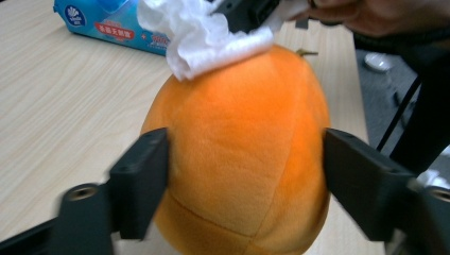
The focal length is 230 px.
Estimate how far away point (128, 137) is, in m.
0.224
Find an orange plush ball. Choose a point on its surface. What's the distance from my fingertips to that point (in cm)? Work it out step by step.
Where the fingertips would meet: at (244, 142), depth ~ 11.4 cm
Orange plush ball: at (244, 115), depth ~ 8.2 cm
Ahead = object depth - fingertip depth = 8.2 - 11.4 = -3.2 cm
Right of the fingertips ~ -0.3 cm
Down from the fingertips ~ -1.2 cm
Distance = sqrt(ahead**2 + right**2 + down**2) = sqrt((-3.2)**2 + (-0.3)**2 + (-1.2)**2) = 3.4 cm
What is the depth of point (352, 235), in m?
0.173
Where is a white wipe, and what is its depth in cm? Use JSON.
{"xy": [205, 48], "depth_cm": 9.7}
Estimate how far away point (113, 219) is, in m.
0.064
